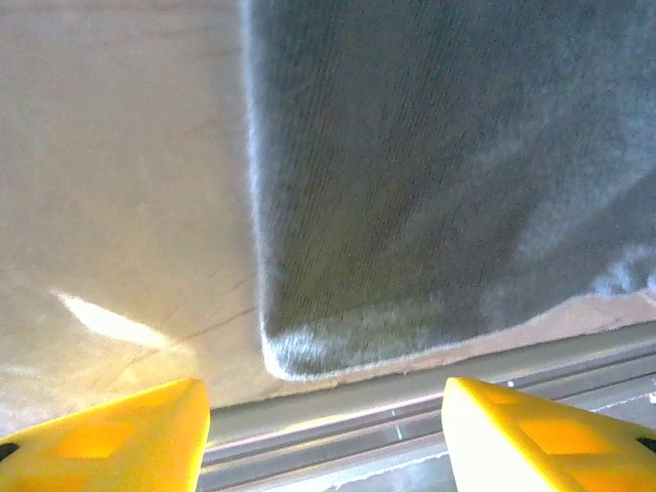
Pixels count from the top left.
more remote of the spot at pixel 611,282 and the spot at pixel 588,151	spot at pixel 611,282
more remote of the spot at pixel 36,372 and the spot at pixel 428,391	spot at pixel 428,391
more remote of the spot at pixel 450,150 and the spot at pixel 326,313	spot at pixel 326,313
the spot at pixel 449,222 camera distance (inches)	3.3
